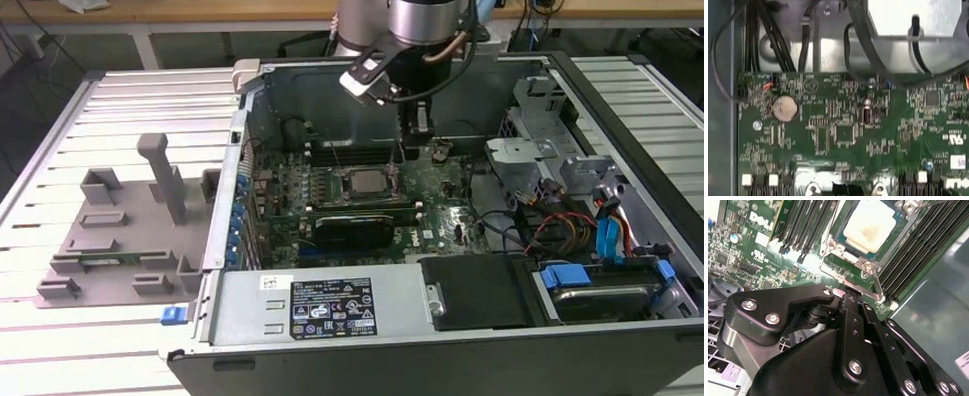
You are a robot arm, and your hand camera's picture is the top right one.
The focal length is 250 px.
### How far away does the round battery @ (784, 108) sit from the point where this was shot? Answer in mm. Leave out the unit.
199

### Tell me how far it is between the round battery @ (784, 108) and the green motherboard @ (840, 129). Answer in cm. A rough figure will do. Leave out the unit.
5

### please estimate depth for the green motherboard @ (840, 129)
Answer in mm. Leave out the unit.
207

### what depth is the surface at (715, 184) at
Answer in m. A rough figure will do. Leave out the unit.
0.17

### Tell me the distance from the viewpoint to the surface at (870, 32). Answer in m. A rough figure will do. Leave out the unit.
0.14

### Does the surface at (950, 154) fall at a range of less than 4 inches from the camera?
No.

